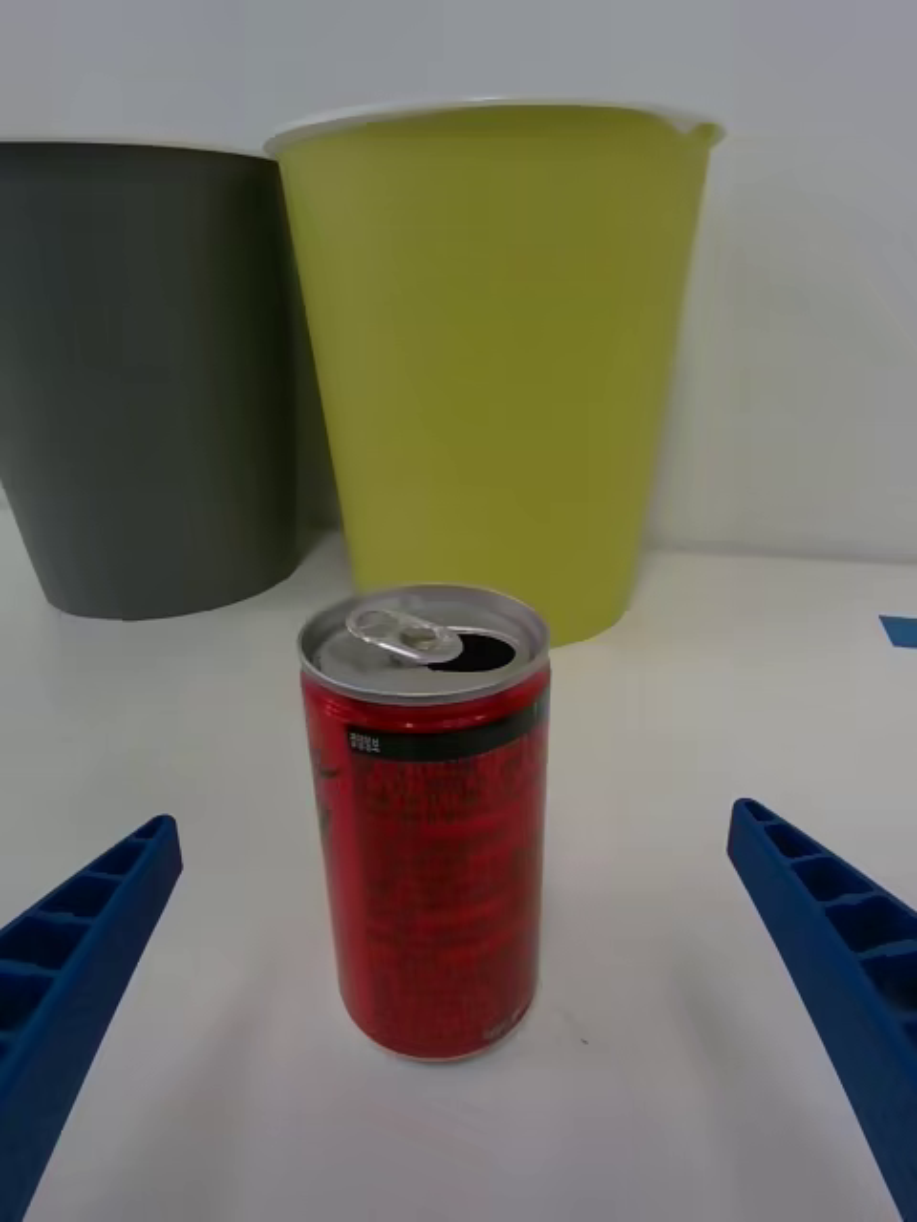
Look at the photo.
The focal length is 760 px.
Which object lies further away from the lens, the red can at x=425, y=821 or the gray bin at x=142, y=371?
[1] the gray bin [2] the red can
1
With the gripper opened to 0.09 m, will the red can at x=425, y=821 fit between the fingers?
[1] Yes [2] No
1
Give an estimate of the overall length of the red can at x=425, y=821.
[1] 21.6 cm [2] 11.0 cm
2
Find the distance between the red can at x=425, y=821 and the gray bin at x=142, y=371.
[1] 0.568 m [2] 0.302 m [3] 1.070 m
2
